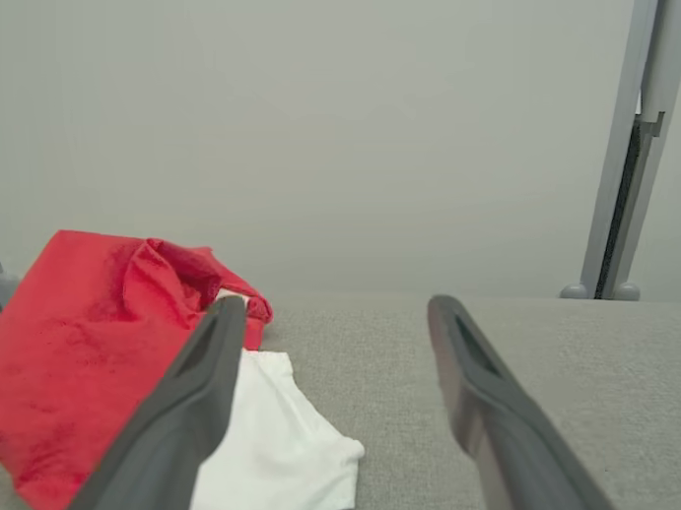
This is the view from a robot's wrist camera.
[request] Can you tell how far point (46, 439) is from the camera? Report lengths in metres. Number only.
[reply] 0.227
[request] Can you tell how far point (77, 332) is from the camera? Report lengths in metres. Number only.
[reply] 0.272
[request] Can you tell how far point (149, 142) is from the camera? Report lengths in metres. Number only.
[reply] 0.826
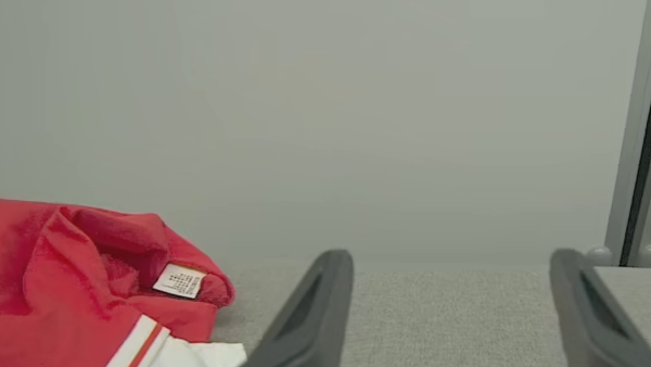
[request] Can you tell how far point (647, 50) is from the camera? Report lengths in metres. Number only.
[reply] 0.653
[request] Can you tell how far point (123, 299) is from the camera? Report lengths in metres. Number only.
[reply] 0.332
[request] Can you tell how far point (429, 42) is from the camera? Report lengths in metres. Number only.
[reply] 0.722
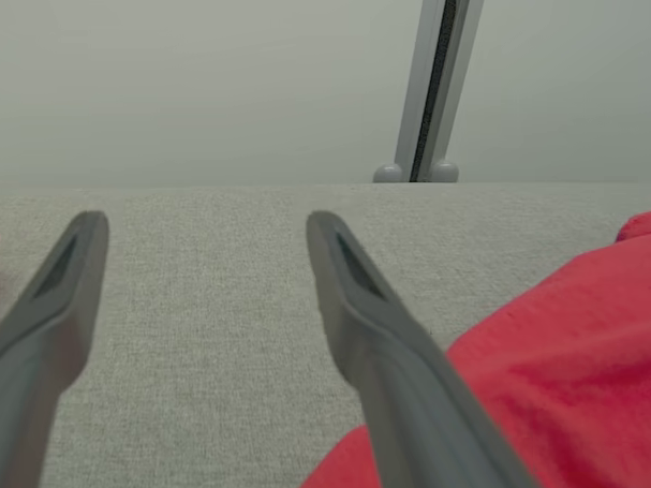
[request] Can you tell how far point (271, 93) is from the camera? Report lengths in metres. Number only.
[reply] 0.718
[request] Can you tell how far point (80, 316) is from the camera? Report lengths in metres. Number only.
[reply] 0.078
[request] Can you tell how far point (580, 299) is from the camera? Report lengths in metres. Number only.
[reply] 0.257
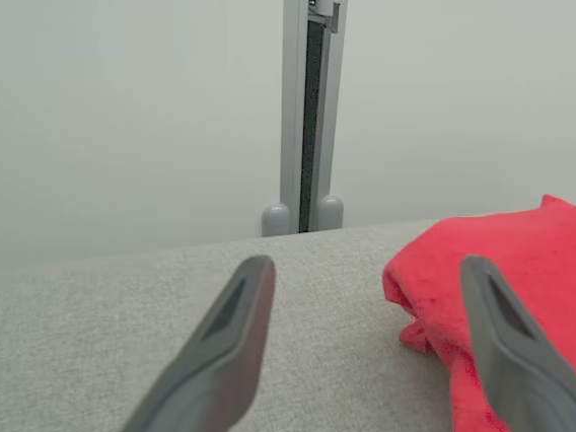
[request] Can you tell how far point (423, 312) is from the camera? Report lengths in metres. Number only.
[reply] 0.207
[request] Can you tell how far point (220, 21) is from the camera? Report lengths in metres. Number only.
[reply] 0.627
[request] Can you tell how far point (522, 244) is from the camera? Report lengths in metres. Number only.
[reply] 0.216
